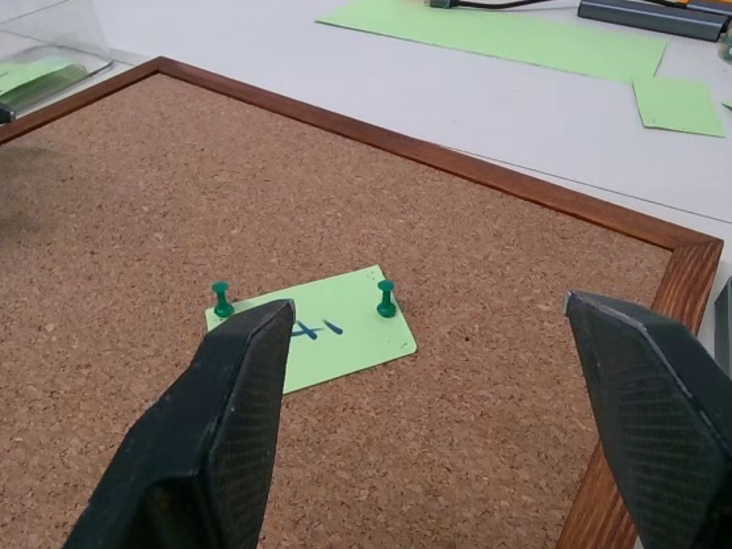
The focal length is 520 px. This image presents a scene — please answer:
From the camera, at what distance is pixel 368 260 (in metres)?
0.232

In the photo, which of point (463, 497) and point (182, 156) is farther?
point (182, 156)

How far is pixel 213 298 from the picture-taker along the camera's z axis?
8.62 inches

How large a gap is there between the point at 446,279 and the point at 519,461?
8.3 centimetres

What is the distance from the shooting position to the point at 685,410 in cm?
6.3

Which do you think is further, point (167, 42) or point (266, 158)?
point (167, 42)

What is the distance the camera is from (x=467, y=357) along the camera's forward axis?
0.632 ft

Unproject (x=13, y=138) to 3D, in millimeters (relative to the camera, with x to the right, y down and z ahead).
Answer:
(-214, -83, 317)

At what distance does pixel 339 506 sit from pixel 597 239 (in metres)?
0.163

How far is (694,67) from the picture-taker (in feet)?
1.296

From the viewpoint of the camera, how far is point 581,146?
1.032 feet

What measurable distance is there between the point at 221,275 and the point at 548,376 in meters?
0.140

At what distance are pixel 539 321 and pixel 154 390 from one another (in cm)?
14.7

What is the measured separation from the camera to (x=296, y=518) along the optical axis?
155 mm

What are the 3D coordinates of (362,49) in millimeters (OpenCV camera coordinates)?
(-3, -189, 431)

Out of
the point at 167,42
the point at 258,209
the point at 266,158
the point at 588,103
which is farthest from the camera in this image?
the point at 167,42

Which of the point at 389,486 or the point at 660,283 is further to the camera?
the point at 660,283

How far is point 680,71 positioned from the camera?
390mm

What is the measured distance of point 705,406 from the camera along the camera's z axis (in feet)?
0.202

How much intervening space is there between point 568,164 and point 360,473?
22.2 cm

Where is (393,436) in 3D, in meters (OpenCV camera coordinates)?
(0.009, 0.054, 0.172)

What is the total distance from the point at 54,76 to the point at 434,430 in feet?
1.271

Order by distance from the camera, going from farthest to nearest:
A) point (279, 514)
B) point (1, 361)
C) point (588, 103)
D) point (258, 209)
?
point (588, 103) → point (258, 209) → point (1, 361) → point (279, 514)
